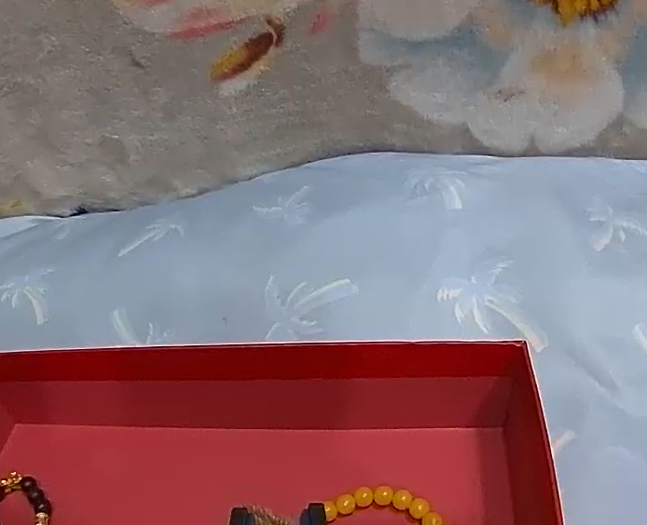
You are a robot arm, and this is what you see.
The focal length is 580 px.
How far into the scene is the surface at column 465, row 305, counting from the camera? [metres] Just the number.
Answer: 0.257
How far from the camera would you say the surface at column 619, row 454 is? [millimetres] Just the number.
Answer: 201
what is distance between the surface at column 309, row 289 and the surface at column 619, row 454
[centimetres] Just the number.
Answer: 15.9
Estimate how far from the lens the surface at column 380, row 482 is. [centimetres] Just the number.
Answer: 20.7
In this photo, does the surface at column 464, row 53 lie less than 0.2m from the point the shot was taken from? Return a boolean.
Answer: False
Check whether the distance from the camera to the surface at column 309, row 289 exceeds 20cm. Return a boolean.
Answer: True
